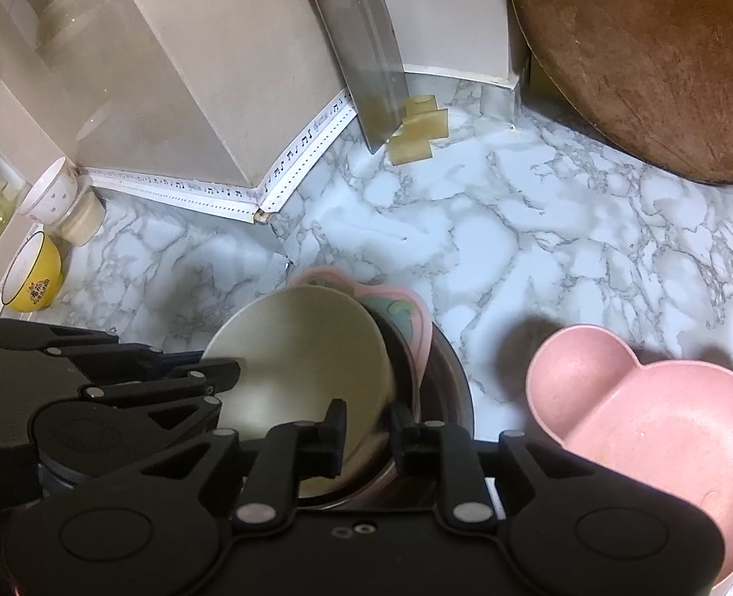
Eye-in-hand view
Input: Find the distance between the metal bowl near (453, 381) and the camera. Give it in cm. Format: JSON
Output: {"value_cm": 19.8}
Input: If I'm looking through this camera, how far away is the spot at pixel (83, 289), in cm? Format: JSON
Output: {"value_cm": 41.0}
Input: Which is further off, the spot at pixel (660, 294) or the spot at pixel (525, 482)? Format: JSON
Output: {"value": "spot at pixel (660, 294)"}
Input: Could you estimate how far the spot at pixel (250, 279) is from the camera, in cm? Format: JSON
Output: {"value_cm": 33.6}
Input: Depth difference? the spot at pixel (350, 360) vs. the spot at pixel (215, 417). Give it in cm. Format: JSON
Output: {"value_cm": 2.8}
